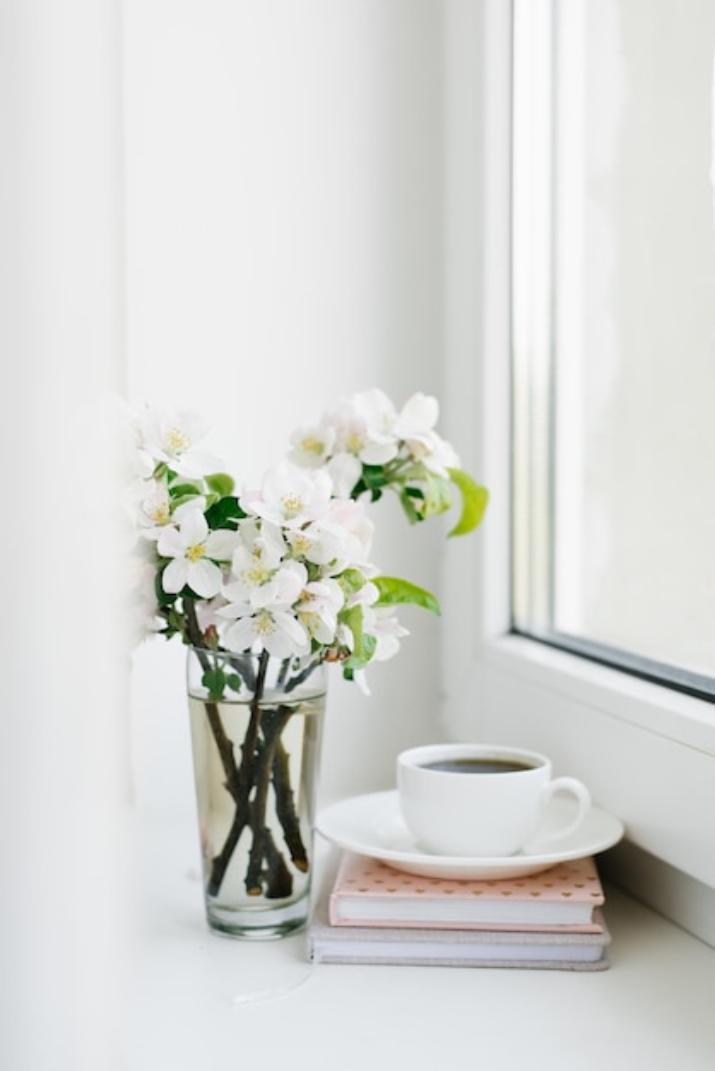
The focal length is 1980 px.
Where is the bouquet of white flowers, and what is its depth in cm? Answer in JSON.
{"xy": [283, 572], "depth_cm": 90.3}
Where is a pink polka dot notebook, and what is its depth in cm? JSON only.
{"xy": [466, 897], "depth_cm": 95.0}
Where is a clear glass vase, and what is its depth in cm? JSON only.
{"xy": [257, 784], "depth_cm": 97.3}
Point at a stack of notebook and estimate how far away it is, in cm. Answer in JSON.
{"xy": [459, 917], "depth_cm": 95.3}
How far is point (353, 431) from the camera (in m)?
1.018
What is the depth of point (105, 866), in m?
0.664
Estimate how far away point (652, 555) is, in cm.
108.8
